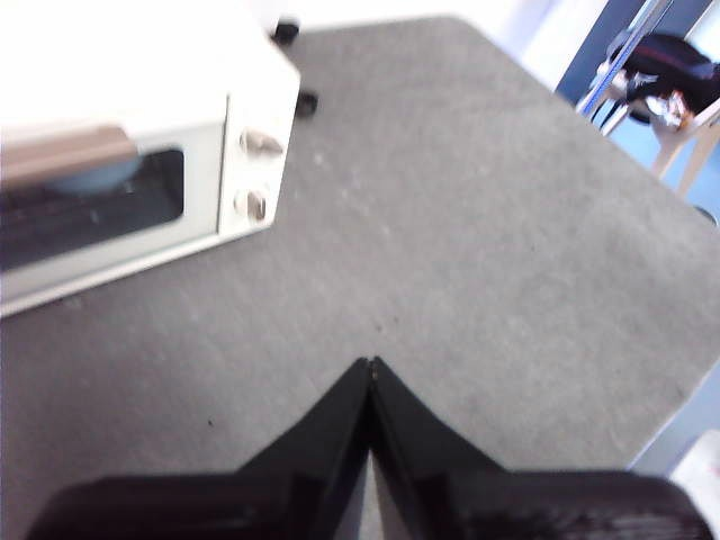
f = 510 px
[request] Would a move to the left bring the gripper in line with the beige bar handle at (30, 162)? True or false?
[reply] true
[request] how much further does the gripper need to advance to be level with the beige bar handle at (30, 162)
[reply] About 8.1 inches.
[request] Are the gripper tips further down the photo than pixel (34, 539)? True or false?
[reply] False.
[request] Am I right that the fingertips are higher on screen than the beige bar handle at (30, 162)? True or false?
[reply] False.
